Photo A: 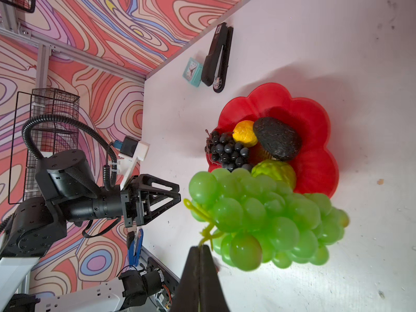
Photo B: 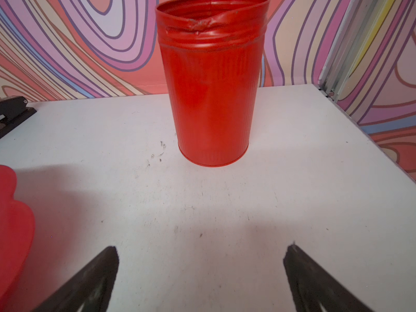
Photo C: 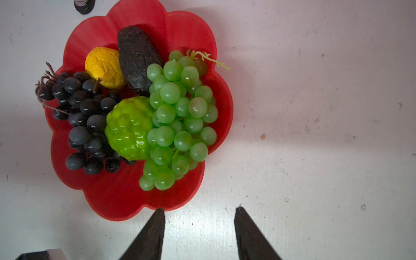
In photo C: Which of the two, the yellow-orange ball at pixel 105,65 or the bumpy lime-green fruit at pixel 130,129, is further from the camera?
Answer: The yellow-orange ball.
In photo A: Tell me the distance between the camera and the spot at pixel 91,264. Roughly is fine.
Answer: 72 centimeters.
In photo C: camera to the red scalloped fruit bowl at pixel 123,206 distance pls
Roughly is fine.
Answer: 18 centimeters.
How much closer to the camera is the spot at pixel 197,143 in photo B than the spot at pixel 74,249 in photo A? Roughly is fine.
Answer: 47 centimeters.
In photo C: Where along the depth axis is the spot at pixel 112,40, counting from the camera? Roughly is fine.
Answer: 21 centimeters.
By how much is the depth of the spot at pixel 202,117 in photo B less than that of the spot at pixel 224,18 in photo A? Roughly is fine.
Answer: 32 centimeters.
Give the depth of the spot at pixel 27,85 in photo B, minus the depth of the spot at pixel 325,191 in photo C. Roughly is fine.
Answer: 20 centimeters.
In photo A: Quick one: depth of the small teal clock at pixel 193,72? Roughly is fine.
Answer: 51 centimeters.
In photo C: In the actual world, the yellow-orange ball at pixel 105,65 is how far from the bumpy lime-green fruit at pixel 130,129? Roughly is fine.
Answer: 9 centimeters.
